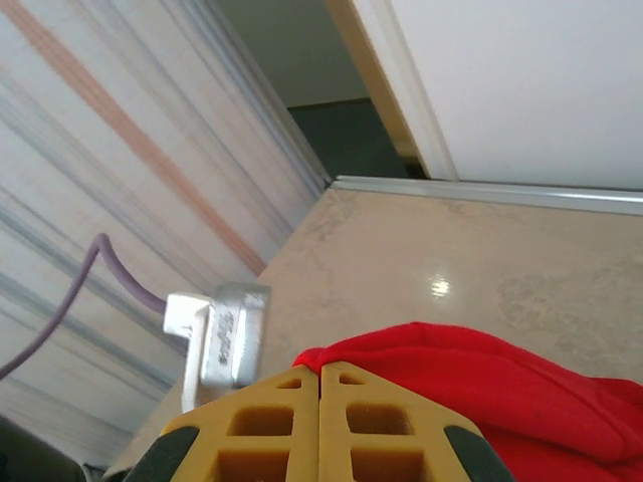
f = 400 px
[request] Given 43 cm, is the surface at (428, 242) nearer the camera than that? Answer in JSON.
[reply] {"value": false}
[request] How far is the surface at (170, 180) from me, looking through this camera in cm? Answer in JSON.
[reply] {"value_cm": 72.1}
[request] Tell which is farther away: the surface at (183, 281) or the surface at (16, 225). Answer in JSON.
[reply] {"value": "surface at (183, 281)"}
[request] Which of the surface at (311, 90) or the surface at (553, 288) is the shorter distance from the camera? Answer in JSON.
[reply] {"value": "surface at (553, 288)"}
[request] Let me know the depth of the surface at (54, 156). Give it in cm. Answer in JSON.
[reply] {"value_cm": 60.0}
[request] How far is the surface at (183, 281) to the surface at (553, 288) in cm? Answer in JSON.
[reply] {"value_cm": 62.2}
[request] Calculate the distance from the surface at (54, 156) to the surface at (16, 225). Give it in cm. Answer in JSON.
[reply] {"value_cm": 11.7}
